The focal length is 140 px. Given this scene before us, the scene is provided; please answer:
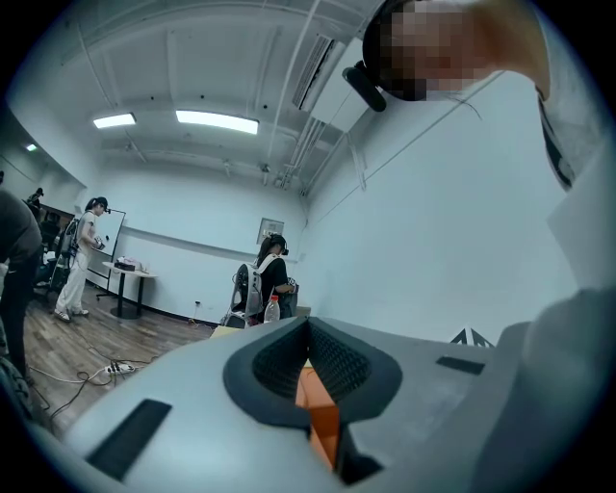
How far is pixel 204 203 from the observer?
2.452 meters

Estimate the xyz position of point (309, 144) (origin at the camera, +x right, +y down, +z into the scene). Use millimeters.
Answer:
(39, -1624, 2058)

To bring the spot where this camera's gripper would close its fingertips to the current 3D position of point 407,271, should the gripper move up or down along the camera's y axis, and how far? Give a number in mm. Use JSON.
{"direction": "down", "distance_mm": 109}

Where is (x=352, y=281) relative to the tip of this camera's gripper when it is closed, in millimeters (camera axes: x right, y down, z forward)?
(424, 286, 1208)

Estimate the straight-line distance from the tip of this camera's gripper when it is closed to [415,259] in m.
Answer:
0.947

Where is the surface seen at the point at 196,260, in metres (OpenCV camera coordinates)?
(-2.073, 0.276, 2.348)

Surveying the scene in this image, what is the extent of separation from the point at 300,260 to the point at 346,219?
1.482 meters

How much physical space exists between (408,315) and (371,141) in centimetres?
182.0

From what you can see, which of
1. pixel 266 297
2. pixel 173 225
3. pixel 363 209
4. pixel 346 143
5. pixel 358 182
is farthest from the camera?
pixel 173 225

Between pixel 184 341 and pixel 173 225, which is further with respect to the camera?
pixel 173 225

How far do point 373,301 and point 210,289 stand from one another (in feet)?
8.956

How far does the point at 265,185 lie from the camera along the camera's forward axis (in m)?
2.948

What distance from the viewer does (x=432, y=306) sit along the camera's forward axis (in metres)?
0.609

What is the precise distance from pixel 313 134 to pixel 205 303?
3.464 meters

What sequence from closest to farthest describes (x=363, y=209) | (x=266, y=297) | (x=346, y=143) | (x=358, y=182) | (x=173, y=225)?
(x=266, y=297) → (x=363, y=209) → (x=358, y=182) → (x=346, y=143) → (x=173, y=225)

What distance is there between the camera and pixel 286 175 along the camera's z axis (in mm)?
2726

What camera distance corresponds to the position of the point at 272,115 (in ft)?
5.873

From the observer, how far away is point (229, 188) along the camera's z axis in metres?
2.667

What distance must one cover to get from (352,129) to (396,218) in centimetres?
169.1

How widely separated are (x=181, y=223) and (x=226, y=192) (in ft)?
3.569

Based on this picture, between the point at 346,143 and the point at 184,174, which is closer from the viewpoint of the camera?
the point at 346,143

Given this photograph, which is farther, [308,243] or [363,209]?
[308,243]

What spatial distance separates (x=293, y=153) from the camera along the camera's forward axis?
7.950 ft

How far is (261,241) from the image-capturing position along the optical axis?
2753 millimetres

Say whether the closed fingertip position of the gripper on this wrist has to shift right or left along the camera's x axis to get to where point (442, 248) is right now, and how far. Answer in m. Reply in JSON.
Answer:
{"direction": "right", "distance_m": 0.734}

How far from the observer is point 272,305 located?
0.572m

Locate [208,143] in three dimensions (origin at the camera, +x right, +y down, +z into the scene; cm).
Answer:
(-192.2, -199.1, 216.2)
